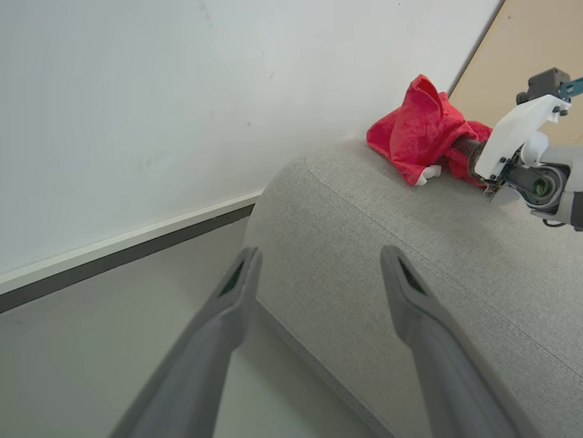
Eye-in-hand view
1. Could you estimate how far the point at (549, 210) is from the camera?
~29.5cm
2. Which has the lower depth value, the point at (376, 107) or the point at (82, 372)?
the point at (82, 372)
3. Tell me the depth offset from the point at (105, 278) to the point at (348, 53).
~15.8cm
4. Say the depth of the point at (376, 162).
~40.9cm
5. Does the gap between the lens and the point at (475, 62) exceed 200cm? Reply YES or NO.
NO
